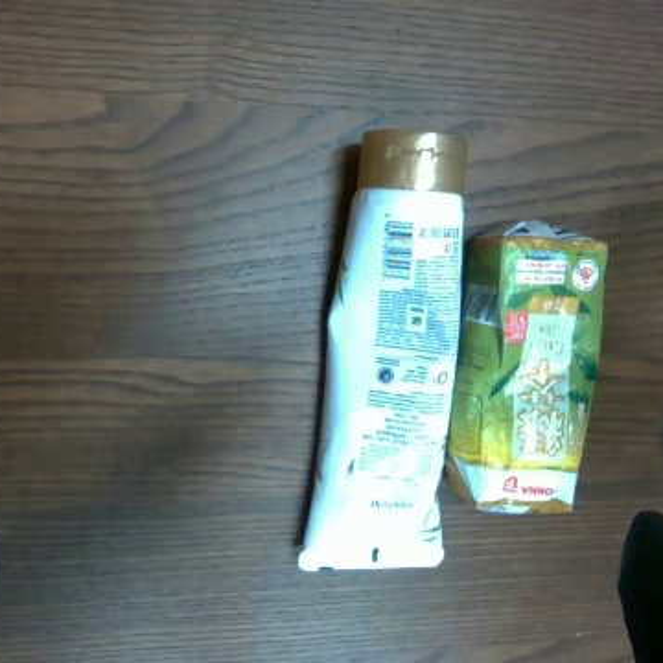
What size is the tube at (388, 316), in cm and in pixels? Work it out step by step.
True size ≈ 20.4 cm
Opposite edges: (370, 567), (402, 132)
Apparent size = √((402 − 370)² + (567 − 132)²) = 436 px
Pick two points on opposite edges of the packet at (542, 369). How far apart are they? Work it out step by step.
True size ≈ 6.4 cm
Opposite edges: (458, 360), (597, 375)
Apparent size = √((597 − 458)² + (375 − 360)²) = 140 px
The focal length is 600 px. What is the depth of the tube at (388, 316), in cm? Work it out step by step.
Depth = focal length × true size ÷ apparent size = 600 × 20.4 ÷ 436 = 28.1 cm
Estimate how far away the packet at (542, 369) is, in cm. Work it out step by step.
Depth = focal length × true size ÷ apparent size = 600 × 6.4 ÷ 140 = 27.4 cm
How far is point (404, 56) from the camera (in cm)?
29.2
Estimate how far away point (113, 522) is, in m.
0.287
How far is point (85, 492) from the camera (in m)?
0.284
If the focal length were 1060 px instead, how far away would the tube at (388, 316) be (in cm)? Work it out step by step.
Depth = focal length × true size ÷ apparent size = 1060 × 20.4 ÷ 436 = 49.6 cm
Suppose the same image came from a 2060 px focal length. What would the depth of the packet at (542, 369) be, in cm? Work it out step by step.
Depth = focal length × true size ÷ apparent size = 2060 × 6.4 ÷ 140 = 94.2 cm
